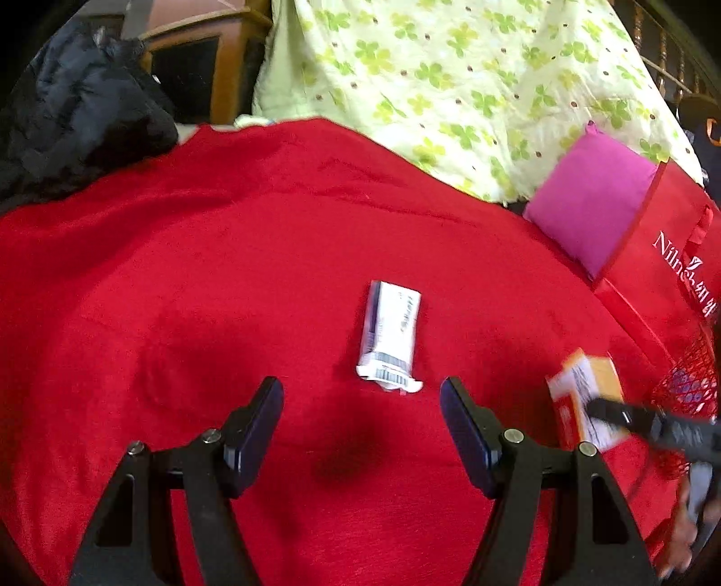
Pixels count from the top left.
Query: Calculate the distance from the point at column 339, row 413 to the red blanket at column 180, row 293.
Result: 17.3 cm
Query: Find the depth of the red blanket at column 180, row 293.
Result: It's 21.1 cm away.
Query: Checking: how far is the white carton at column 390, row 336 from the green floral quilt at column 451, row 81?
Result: It comes to 89.7 cm.
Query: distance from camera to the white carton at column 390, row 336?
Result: Around 18.8 cm.
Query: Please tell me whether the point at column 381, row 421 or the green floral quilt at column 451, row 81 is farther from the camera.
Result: The green floral quilt at column 451, row 81, I'd say.
